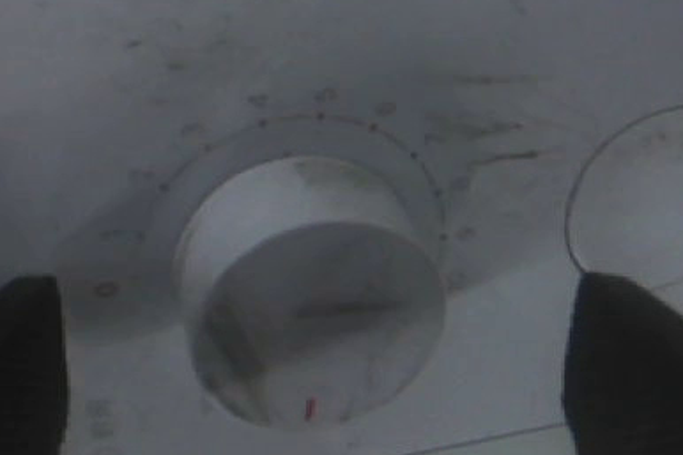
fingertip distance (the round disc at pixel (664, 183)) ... 6.6 cm.
